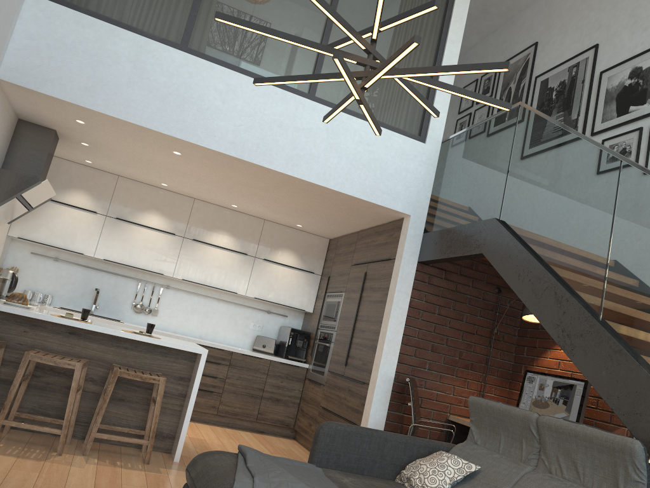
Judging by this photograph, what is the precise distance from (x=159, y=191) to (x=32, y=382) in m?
2.79

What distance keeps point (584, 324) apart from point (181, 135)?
319 cm

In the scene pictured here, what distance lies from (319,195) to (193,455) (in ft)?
8.06

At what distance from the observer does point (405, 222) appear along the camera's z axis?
5.17 metres

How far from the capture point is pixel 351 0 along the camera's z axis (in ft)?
17.0

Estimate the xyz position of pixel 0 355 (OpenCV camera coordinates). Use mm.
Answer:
(-2316, 795, 4015)

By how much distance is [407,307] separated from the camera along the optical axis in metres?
5.02

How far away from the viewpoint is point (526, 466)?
119 inches

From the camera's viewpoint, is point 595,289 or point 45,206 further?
point 45,206

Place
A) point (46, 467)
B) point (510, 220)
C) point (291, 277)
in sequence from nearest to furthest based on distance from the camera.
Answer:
point (46, 467)
point (510, 220)
point (291, 277)

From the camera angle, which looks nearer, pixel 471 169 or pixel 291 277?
pixel 471 169

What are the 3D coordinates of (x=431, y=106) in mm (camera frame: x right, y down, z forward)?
(478, -615, 2517)

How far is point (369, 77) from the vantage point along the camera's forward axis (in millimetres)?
2079

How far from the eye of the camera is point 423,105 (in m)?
2.49

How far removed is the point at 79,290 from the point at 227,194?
2045 millimetres

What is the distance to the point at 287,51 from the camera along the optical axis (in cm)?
490

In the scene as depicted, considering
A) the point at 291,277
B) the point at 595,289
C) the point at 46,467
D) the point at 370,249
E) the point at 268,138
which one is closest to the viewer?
the point at 595,289

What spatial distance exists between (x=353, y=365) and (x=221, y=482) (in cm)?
298

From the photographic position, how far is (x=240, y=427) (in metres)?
6.23

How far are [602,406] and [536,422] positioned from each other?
1.61 meters

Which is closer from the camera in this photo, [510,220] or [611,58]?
[510,220]

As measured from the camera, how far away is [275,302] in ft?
22.1

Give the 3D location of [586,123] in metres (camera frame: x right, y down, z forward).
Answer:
(2.46, -1.13, 5.30)
